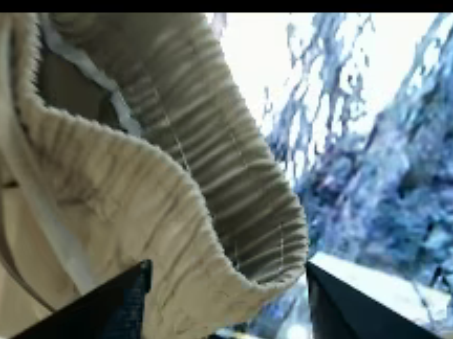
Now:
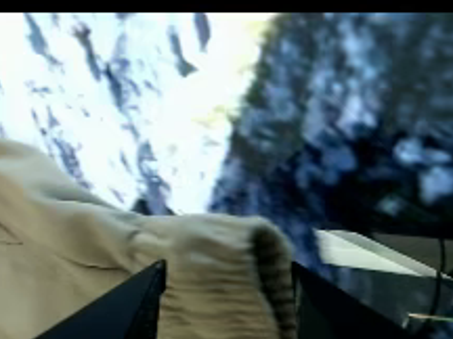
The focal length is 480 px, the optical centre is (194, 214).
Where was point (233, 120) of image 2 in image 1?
out of view
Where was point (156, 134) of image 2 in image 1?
out of view
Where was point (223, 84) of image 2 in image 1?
out of view
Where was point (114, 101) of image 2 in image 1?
out of view
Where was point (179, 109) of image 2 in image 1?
out of view
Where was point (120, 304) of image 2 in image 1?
on the gripper
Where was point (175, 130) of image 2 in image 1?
out of view
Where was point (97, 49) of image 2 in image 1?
out of view
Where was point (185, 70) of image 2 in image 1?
out of view
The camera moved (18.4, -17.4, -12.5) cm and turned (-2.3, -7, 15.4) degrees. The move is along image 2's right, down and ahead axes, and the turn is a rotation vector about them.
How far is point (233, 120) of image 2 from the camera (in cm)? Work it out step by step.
Match in image 1: out of view, so can't triangulate
Depth ≈ 16.2 cm
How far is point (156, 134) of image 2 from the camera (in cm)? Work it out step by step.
Match in image 1: out of view, so can't triangulate
Depth ≈ 18.6 cm
